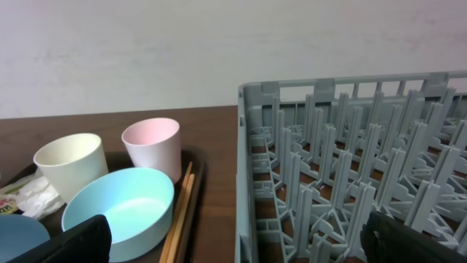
Query: Suppose a sheet of paper hides the photo's right half. Would most of the light-blue bowl near [128, 195] be hidden?
Result: no
Query: If a robot that mixes up left and right were told to grab the one on the right in this view, which of the pink cup near [152, 134] or the white cup near [66, 151] would it grab?
Result: the white cup
Query: From the wrist camera's view, on which side of the gripper, left or right, could another object sit while sharing the white cup near [66, 151]'s side?
Result: left
